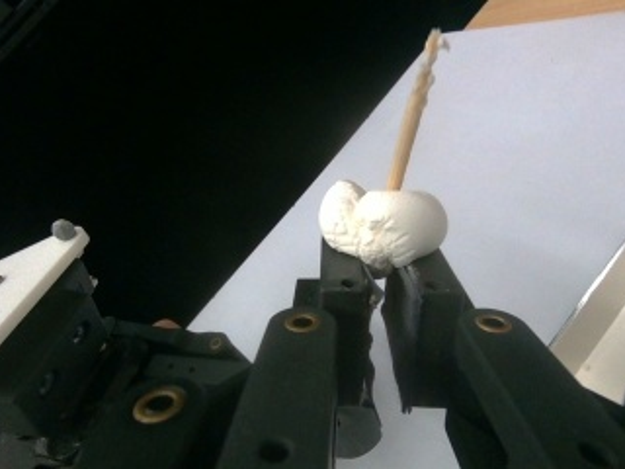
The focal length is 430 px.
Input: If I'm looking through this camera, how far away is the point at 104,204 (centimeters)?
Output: 81.7 cm.
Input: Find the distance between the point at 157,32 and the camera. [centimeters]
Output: 76.5 cm.
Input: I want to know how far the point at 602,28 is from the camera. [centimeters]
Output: 29.6 cm.
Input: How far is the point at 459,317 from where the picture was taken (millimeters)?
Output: 74 mm.
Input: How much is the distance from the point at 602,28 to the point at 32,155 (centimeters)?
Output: 86.5 cm.
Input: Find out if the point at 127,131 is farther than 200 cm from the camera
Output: No.
